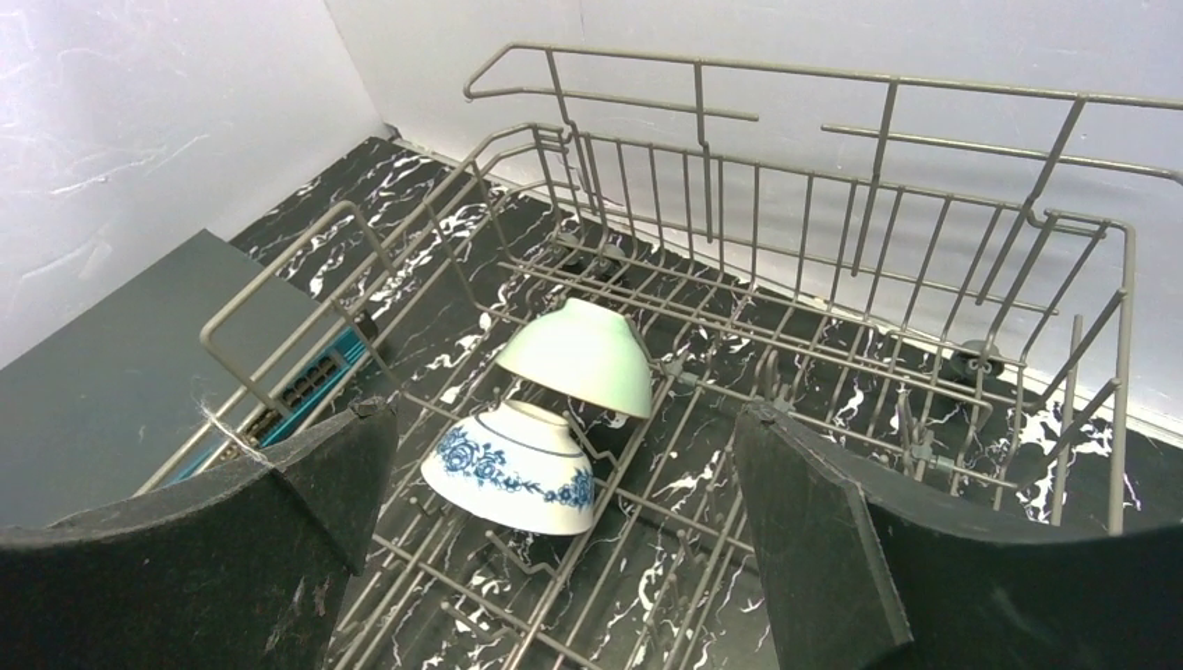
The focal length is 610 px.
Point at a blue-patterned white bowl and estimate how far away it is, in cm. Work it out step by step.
Position in the image: (507, 466)
Endpoints: (441, 439), (593, 490)
Size in the image = √((593 − 441)² + (490 − 439)²) = 160 px
Real size ≈ 10.0 cm
Depth = focal length × real size / size in the image = 610 × 10.0 / 160 = 38.1 cm
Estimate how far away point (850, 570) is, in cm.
8.4
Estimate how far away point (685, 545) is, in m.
0.433
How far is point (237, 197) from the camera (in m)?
0.755
